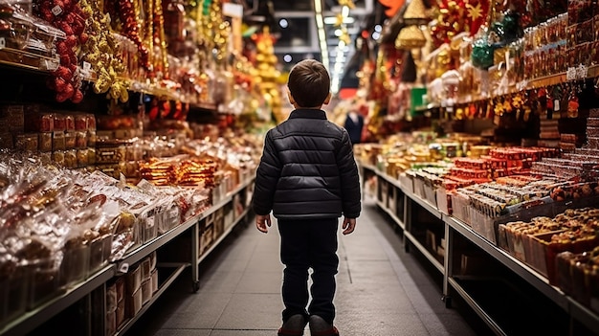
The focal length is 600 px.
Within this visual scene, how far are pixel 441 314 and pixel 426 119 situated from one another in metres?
5.55

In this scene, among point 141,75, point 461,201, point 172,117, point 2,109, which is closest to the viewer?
point 2,109

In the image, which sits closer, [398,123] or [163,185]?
[163,185]

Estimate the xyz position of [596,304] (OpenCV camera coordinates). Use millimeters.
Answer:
(917, 422, 1854)

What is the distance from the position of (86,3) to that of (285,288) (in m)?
1.79

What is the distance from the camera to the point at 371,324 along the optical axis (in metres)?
3.52

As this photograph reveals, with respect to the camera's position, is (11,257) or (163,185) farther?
(163,185)

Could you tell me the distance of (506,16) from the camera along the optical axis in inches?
163

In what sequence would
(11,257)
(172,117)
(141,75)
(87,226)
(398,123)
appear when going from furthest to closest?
(398,123) → (172,117) → (141,75) → (87,226) → (11,257)

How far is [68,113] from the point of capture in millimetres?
3381

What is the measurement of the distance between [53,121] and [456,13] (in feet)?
12.8

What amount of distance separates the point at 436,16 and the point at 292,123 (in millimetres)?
3690

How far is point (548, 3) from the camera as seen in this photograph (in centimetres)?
367

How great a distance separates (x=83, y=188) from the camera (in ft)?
9.35

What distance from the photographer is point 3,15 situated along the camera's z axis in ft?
7.13

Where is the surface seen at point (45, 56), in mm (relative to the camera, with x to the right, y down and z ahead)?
(-1046, -461, 2473)

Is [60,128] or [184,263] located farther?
[184,263]

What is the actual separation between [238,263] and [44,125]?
249 centimetres

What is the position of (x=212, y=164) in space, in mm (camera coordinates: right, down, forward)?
(-700, -31, 4855)

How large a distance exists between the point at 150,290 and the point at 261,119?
9.61m

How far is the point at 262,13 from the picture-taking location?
38.1ft

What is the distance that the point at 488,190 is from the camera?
129 inches

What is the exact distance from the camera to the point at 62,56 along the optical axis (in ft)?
8.79
